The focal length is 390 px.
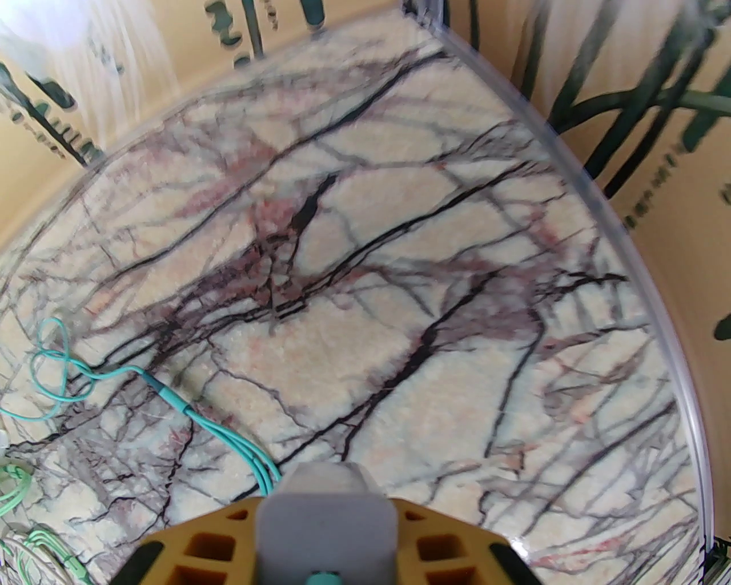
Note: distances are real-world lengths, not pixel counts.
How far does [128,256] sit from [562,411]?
33.1 cm

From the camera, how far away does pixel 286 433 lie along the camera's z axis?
0.22 meters

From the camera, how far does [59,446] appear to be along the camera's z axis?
24.7cm

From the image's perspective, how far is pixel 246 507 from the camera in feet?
0.25

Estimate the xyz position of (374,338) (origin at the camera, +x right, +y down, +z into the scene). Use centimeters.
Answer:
(2.7, 2.5, 22.6)

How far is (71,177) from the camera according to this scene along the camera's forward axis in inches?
13.23

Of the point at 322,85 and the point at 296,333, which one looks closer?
the point at 296,333

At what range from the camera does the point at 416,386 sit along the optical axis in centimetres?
21.5

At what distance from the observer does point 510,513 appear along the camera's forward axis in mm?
183

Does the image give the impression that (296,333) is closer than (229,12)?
Yes

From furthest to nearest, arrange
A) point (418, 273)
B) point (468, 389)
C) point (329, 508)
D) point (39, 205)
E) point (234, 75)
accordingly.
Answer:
point (39, 205), point (234, 75), point (418, 273), point (468, 389), point (329, 508)

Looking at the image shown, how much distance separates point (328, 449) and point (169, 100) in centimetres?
35.4

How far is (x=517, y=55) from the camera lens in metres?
0.27

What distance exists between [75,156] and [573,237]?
0.47 metres

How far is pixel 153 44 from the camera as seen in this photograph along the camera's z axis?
0.26 m

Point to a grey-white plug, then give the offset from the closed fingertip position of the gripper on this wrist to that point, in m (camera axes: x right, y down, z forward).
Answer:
[322, 486], offset (-0.004, -0.009, -0.017)

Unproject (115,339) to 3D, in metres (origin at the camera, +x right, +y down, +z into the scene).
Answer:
(-0.164, 0.033, 0.260)

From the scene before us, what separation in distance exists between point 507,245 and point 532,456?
0.438 ft

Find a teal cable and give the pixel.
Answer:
(227, 435)
